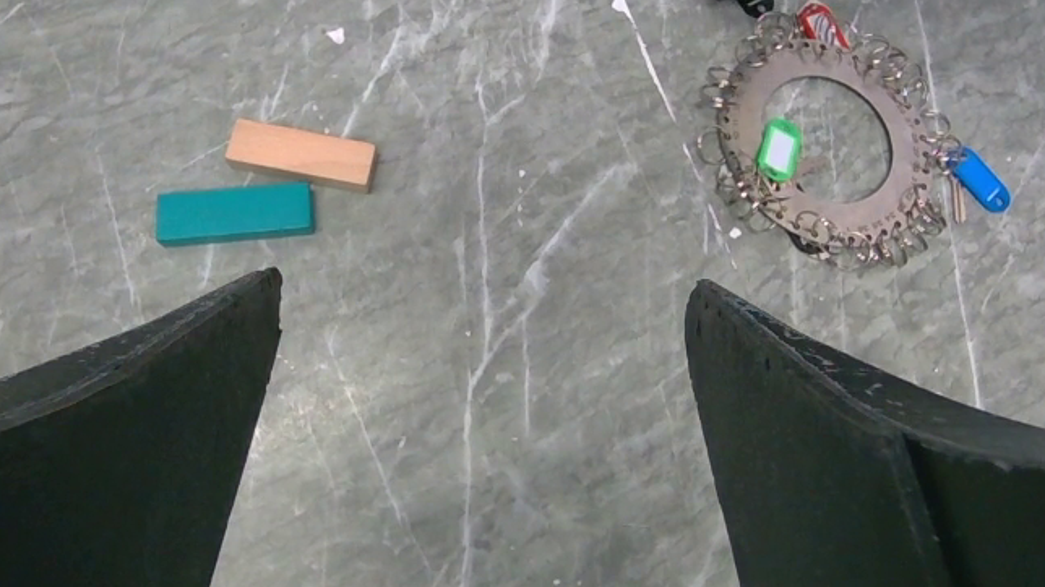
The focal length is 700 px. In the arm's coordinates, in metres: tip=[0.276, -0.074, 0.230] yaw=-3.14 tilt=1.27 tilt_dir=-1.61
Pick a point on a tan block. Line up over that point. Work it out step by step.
Tan block: at (301, 154)
Spot straight below the gripper: (438, 404)
Error right in the picture: about -0.079 m
Error up in the picture: about 0.123 m
Picture right, in the arm's axes = (cos(yaw), sin(yaw)) = (cos(-3.14), sin(-3.14)) = (-1.000, -0.002)
Picture up, in the arm's axes = (-sin(yaw), cos(yaw)) = (0.002, -1.000)
Move = error right * picture right + error up * picture up = -0.079 * (-1.000, -0.002) + 0.123 * (0.002, -1.000) = (0.079, -0.123) m
New position = tip + move = (0.276, -0.074) + (0.079, -0.123) = (0.355, -0.197) m
Length of the move = sqrt(0.079^2 + (-0.123)^2) = 0.146 m
Lined up before the move (within 0.02 m)? 0.146 >= 0.02, so no
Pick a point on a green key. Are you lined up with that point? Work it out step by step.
Green key: at (781, 151)
Spot straight below the gripper: (438, 404)
Error right in the picture: about 0.196 m
Error up in the picture: about 0.150 m
Picture right, in the arm's axes = (cos(yaw), sin(yaw)) = (cos(-3.14), sin(-3.14)) = (-1.000, -0.002)
Picture up, in the arm's axes = (-sin(yaw), cos(yaw)) = (0.002, -1.000)
Move = error right * picture right + error up * picture up = 0.196 * (-1.000, -0.002) + 0.150 * (0.002, -1.000) = (-0.196, -0.150) m
New position = tip + move = (0.276, -0.074) + (-0.196, -0.150) = (0.080, -0.224) m
Length of the move = sqrt((-0.196)^2 + (-0.150)^2) = 0.247 m
Lined up (within 0.02 m)? 0.247 >= 0.02, so no
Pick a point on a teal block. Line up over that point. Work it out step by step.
Teal block: at (236, 213)
Spot straight below the gripper: (438, 404)
Error right in the picture: about -0.108 m
Error up in the picture: about 0.090 m
Picture right, in the arm's axes = (cos(yaw), sin(yaw)) = (cos(-3.14), sin(-3.14)) = (-1.000, -0.002)
Picture up, in the arm's axes = (-sin(yaw), cos(yaw)) = (0.002, -1.000)
Move = error right * picture right + error up * picture up = -0.108 * (-1.000, -0.002) + 0.090 * (0.002, -1.000) = (0.108, -0.090) m
New position = tip + move = (0.276, -0.074) + (0.108, -0.090) = (0.384, -0.164) m
Length of the move = sqrt(0.108^2 + (-0.090)^2) = 0.141 m
Lined up before the move (within 0.02 m)? 0.141 >= 0.02, so no
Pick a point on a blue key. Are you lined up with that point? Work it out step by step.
Blue key: at (982, 179)
Spot straight below the gripper: (438, 404)
Error right in the picture: about 0.331 m
Error up in the picture: about 0.142 m
Picture right, in the arm's axes = (cos(yaw), sin(yaw)) = (cos(-3.14), sin(-3.14)) = (-1.000, -0.002)
Picture up, in the arm's axes = (-sin(yaw), cos(yaw)) = (0.002, -1.000)
Move = error right * picture right + error up * picture up = 0.331 * (-1.000, -0.002) + 0.142 * (0.002, -1.000) = (-0.331, -0.143) m
New position = tip + move = (0.276, -0.074) + (-0.331, -0.143) = (-0.055, -0.217) m
Length of the move = sqrt((-0.331)^2 + (-0.143)^2) = 0.361 m
Lined up (within 0.02 m)? 0.361 >= 0.02, so no
